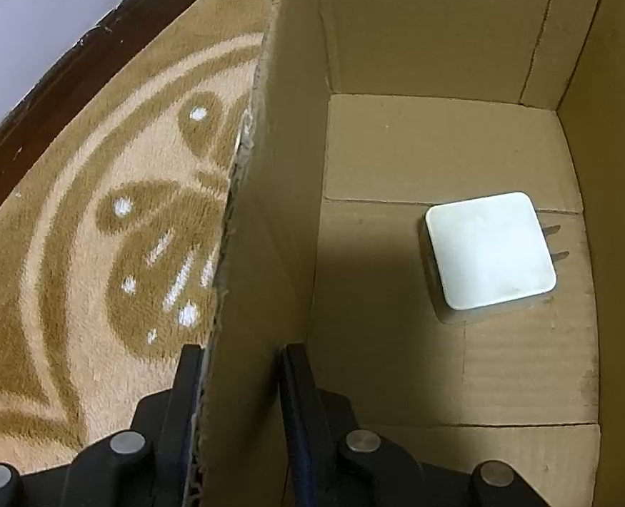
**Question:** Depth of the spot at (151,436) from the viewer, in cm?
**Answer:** Depth: 7.9 centimeters.

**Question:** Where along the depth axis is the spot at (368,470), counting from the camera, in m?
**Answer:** It's about 0.071 meters away.

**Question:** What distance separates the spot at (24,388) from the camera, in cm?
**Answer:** Maybe 19.4 centimeters.

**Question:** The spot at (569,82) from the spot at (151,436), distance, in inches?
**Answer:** Looks like 9.5 inches.

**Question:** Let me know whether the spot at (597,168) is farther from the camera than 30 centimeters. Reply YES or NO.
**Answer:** NO

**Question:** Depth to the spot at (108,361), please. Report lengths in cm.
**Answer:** Somewhere near 19.7 centimeters.

